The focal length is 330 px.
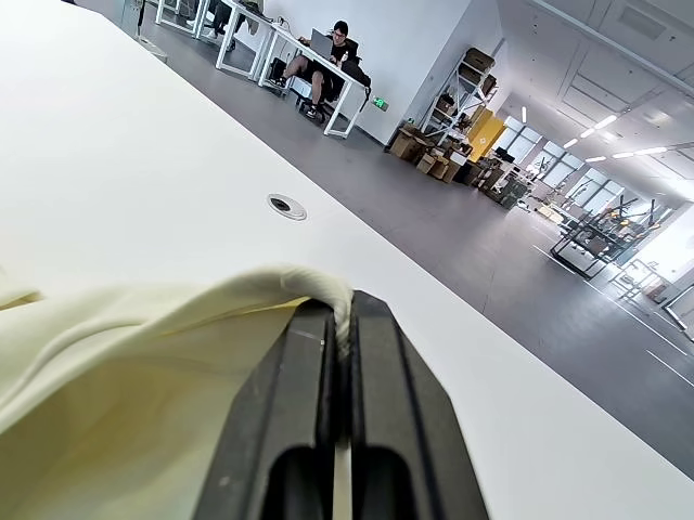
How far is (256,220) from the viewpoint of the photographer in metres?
0.394

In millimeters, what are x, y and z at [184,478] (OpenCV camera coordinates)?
(-70, 87, 142)

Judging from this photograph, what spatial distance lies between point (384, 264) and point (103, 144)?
36.3 cm

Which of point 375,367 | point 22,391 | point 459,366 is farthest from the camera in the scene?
point 459,366

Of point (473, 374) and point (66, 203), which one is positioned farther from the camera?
point (473, 374)

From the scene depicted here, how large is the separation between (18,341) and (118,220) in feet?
0.560

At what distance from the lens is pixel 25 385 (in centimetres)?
11.5

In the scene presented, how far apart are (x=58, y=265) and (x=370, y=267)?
0.323 meters

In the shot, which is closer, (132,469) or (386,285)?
(132,469)

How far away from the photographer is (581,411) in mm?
433

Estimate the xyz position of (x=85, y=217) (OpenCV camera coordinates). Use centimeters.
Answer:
(-21.0, -4.9, 26.5)

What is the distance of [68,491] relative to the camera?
0.441 feet

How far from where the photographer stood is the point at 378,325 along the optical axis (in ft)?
0.241

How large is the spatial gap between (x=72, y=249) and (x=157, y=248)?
5.7 centimetres

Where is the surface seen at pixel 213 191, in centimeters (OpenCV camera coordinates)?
(-15.9, -10.4, 39.4)

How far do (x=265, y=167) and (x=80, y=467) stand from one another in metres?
0.469

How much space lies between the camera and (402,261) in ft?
1.702

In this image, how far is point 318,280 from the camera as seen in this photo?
0.275 feet

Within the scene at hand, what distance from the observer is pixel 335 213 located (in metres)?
0.532

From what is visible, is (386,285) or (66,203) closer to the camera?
(66,203)

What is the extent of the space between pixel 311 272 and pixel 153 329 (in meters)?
0.046

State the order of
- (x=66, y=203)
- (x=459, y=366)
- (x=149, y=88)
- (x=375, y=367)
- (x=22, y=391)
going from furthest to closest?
(x=149, y=88) > (x=459, y=366) > (x=66, y=203) > (x=22, y=391) > (x=375, y=367)

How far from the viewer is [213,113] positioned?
1.979ft
